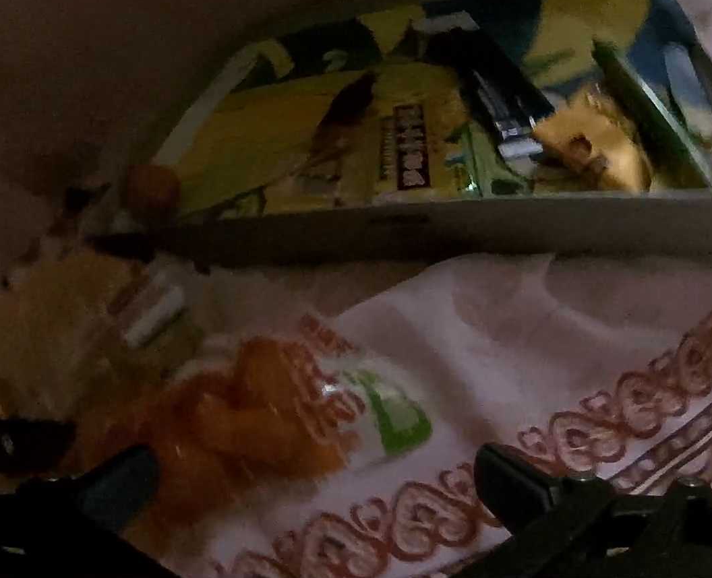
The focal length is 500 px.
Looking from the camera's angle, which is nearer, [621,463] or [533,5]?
[621,463]

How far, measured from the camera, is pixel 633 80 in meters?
0.221

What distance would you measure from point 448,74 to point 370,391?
23.3cm

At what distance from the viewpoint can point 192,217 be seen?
11.66 inches

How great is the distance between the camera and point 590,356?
0.581 ft

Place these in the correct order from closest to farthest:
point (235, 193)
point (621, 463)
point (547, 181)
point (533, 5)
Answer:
point (621, 463), point (547, 181), point (235, 193), point (533, 5)

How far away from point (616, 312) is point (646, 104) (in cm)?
11.5

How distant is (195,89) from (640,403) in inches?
15.32

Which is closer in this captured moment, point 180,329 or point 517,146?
point 180,329

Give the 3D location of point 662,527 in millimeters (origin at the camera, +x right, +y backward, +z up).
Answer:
(54, -67, -39)

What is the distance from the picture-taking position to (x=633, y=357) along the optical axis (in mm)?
175

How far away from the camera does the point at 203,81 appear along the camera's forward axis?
39.7cm

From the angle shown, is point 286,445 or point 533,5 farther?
point 533,5

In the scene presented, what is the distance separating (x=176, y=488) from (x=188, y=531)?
0.016 m

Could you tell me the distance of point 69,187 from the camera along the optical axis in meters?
0.342

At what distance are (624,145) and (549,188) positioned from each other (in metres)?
0.043

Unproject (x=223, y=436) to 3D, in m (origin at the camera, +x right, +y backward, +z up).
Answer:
(-0.045, -0.162, -0.050)

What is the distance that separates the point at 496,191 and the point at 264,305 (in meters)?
0.123

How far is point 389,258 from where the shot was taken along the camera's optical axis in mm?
227

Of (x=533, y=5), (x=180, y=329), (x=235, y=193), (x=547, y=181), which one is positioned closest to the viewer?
(x=180, y=329)

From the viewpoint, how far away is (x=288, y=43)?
1.315ft

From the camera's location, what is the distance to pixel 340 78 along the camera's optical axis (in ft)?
1.165

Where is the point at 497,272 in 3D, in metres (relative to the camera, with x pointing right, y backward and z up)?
(0.056, -0.193, 0.007)
